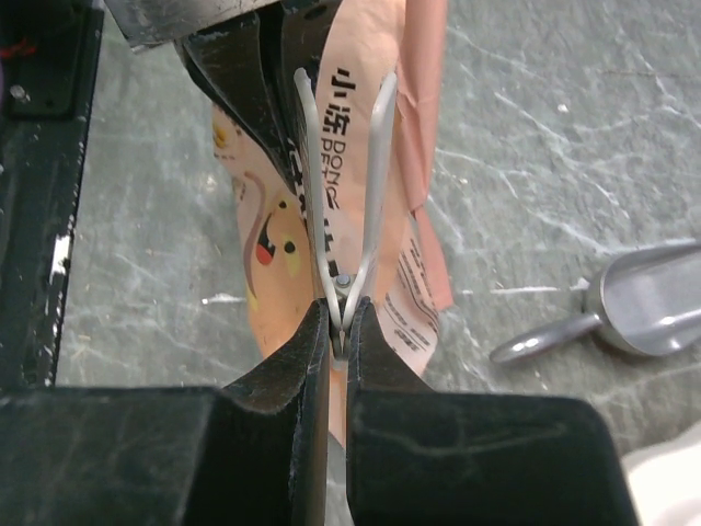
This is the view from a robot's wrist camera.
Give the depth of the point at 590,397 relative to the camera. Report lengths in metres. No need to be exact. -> It's roughly 0.34 m from the lens.
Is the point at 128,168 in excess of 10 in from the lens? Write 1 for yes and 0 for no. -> 1
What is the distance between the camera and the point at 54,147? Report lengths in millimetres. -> It's about 350 mm away.
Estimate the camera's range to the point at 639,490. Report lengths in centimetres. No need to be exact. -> Looks like 22 cm.
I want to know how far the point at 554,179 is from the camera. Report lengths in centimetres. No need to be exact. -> Somewhere near 40 cm.
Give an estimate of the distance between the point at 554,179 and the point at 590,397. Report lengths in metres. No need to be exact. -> Close to 0.19 m.
